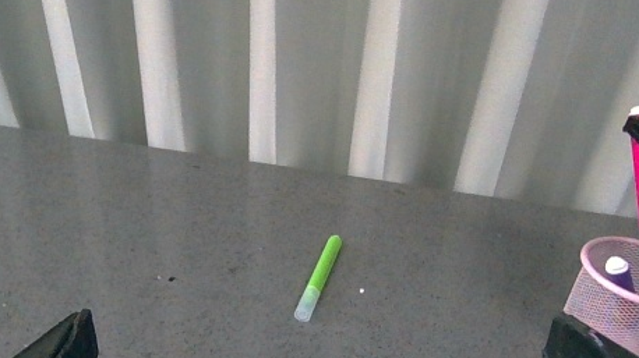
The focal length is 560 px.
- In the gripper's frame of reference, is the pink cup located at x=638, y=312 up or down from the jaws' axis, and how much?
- down 196 mm
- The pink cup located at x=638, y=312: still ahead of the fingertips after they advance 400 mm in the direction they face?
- no
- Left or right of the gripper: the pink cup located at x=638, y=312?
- right
